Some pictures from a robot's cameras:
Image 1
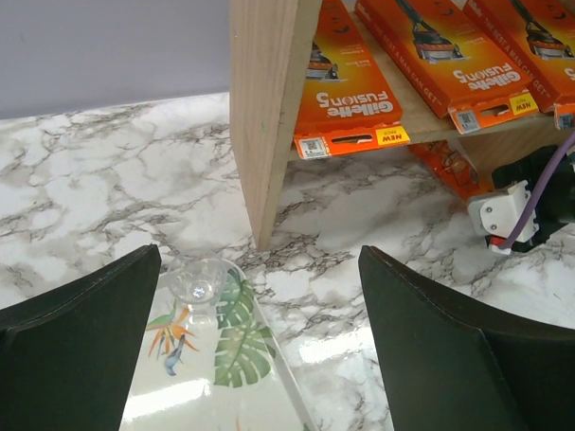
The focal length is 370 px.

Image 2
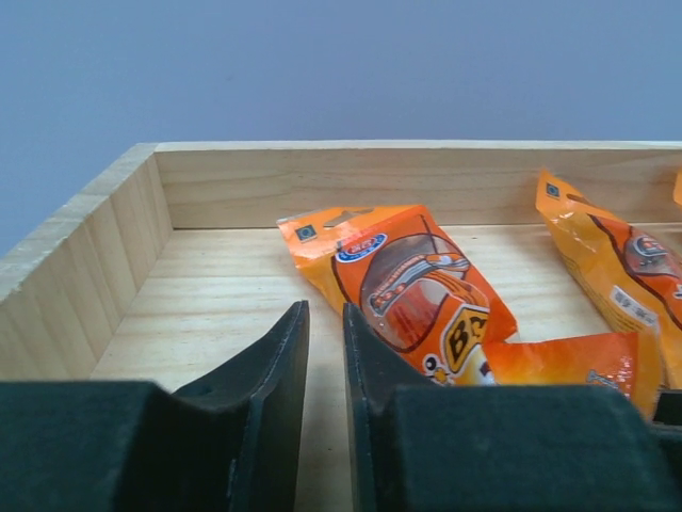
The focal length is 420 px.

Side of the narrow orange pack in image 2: right.
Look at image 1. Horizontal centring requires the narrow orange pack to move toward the left.
